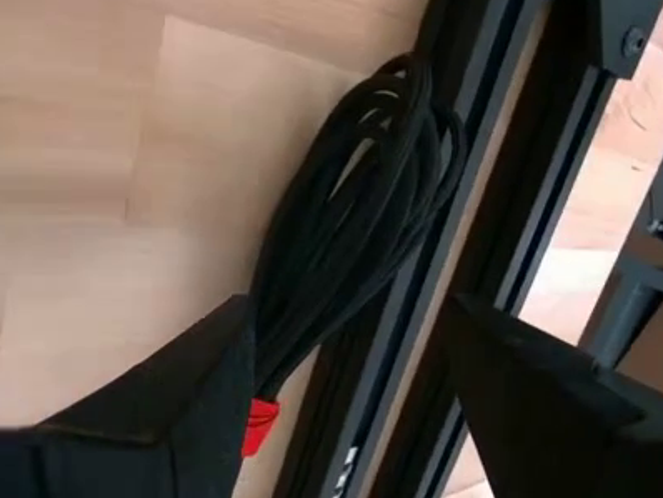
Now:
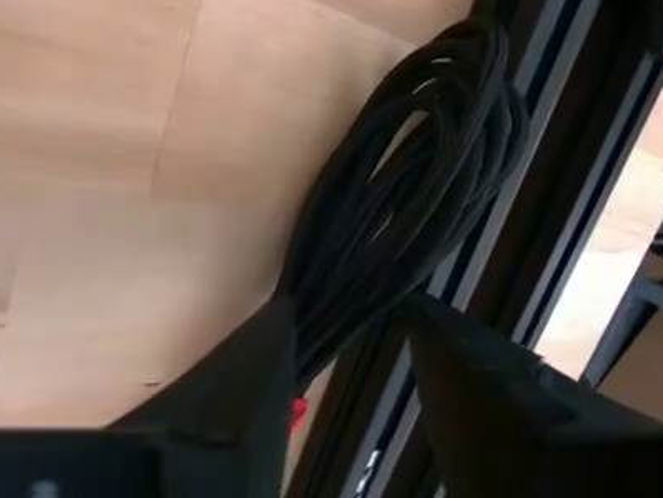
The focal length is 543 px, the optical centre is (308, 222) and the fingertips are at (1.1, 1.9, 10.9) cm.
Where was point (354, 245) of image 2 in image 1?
[318, 258]
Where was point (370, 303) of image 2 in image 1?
[331, 310]
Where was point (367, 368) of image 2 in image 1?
[340, 371]
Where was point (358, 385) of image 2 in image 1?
[334, 387]
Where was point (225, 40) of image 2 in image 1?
[184, 86]
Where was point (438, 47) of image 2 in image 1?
[379, 80]
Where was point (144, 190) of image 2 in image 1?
[118, 222]
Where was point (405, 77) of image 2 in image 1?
[351, 108]
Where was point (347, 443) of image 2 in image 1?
[326, 442]
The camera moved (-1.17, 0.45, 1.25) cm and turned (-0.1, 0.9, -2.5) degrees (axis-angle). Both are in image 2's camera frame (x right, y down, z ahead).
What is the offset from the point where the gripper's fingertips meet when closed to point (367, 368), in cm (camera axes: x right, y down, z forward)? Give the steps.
In image 1: (340, 371)
Lens distortion: small
Without the rotation = (340, 371) rotated by (0.1, -0.9, 2.5) degrees = (325, 371)
Disparity in x = 325 - 367 = -42 px
Pixels from centre = 325 - 308 = 17 px
Depth = (focal length * move right - pixels from centre * move ahead) / disparity = (543 * (-1.17) - 17 * 1.25) / (-42) = (-635.31 - 21.25) / (-42) = -656.56 / (-42) = 15.6 cm
Right of the camera = (x - centre x) * depth / focal length = (367 - 308) * 15.6 / 543 = 1.7 cm
Down from the camera = (y - centre y) * depth / focal length = (368 - 222) * 15.6 / 543 = 4.2 cm
From the fingertips = (right, down, depth) - fingertips = (1.7, 4.2, 15.6) - (1.1, 1.9, 10.9) = (0.6, 2.3, 4.7) cm
Between the fingers? no
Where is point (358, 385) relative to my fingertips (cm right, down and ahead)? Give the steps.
In image 1: (334, 387)
Lens distortion: small
Without the rotation = (334, 387) rotated by (0.1, -0.9, 2.5) degrees = (318, 387)
Disparity in x = 318 - 358 = -40 px
Pixels from centre = 318 - 308 = 10 px
Depth = (focal length * move right - pixels from centre * move ahead) / disparity = (543 * (-1.17) - 10 * 1.25) / (-40) = (-635.31 - 12.5) / (-40) = -647.81 / (-40) = 16.2 cm
Right of the camera = (x - centre x) * depth / focal length = (358 - 308) * 16.2 / 543 = 1.5 cm
Down from the camera = (y - centre y) * depth / focal length = (385 - 222) * 16.2 / 543 = 4.9 cm
From the fingertips = (right, down, depth) - fingertips = (1.5, 4.9, 16.2) - (1.1, 1.9, 10.9) = (0.4, 3.0, 5.3) cm
Between the fingers? no
